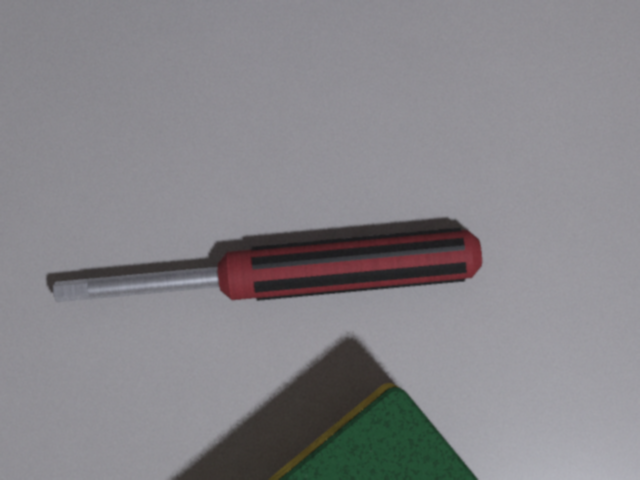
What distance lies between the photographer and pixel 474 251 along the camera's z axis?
0.351m

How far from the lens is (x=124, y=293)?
355 millimetres

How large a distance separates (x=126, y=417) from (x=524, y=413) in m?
0.115

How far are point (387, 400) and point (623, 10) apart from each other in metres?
0.139

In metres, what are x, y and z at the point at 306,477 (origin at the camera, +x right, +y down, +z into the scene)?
(-0.003, 0.061, 0.322)

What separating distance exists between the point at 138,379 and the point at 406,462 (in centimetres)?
8.6

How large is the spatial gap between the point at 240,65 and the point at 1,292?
9.6 centimetres

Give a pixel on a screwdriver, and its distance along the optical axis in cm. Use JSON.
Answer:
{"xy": [308, 268], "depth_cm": 35.0}

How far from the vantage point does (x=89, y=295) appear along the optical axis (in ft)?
1.163

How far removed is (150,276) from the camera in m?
0.355

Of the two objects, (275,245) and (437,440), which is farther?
(275,245)

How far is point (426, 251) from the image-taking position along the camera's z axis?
0.350 metres

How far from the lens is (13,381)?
1.188 ft

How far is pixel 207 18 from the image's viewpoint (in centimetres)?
37.1

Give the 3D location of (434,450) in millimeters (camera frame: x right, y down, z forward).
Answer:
(29, 54, 323)

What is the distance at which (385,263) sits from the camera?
35.0 cm

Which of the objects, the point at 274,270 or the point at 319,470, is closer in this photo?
the point at 319,470
